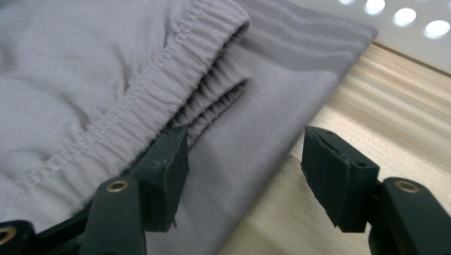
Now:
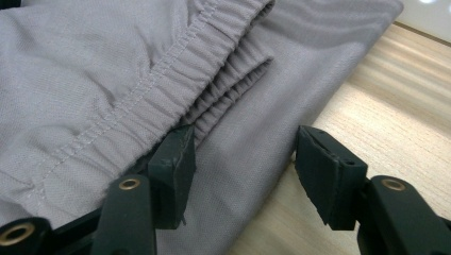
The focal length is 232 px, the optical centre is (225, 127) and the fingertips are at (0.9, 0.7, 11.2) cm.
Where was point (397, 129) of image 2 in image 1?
[373, 152]
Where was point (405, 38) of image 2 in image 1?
[384, 59]
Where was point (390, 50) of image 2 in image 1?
[369, 71]
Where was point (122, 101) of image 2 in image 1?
[95, 124]
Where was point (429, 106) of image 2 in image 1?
[405, 129]
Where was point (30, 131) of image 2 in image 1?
[1, 156]
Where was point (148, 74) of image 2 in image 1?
[122, 97]
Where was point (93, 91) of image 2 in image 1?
[66, 115]
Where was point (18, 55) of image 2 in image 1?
out of view
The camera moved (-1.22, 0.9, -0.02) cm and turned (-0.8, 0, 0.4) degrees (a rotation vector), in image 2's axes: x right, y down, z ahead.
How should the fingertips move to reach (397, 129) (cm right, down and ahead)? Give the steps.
Match in image 1: (373, 152)
Lens distortion: small
Corrected for the turn = (373, 152) rotated by (0.8, 0, -0.4) degrees = (373, 148)
Shift in x = 373 - 397 = -24 px
Pixels from centre = 373 - 225 = 148 px
Depth = (focal length * move right - pixels from centre * move ahead) / shift = (232 * (-1.22) - 148 * (-0.02)) / (-24) = (-283.04 - (-2.96)) / (-24) = -280.08 / (-24) = 11.7 cm
Right of the camera = (x - centre x) * depth / focal length = (397 - 225) * 11.7 / 232 = 8.7 cm
Down from the camera = (y - centre y) * depth / focal length = (129 - 127) * 11.7 / 232 = 0.1 cm
Offset = (right, down, depth) - fingertips = (8.7, 0.1, 11.7) - (0.9, 0.7, 11.2) = (7.8, -0.6, 0.5) cm
Would the fingertips close on that exact spot? no
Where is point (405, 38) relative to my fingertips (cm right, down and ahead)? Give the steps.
Match in image 1: (384, 59)
Lens distortion: small
Corrected for the turn = (384, 59) rotated by (0.8, 0, -0.4) degrees = (384, 54)
Shift in x = 384 - 405 = -21 px
Pixels from centre = 384 - 225 = 159 px
Depth = (focal length * move right - pixels from centre * move ahead) / shift = (232 * (-1.22) - 159 * (-0.02)) / (-21) = (-283.04 - (-3.18)) / (-21) = -279.86 / (-21) = 13.3 cm
Right of the camera ≈ 10.5 cm
Down from the camera ≈ -5.1 cm
Offset = (right, down, depth) - fingertips = (10.5, -5.1, 13.3) - (0.9, 0.7, 11.2) = (9.6, -5.8, 2.1) cm
Would the fingertips close on that exact spot? no
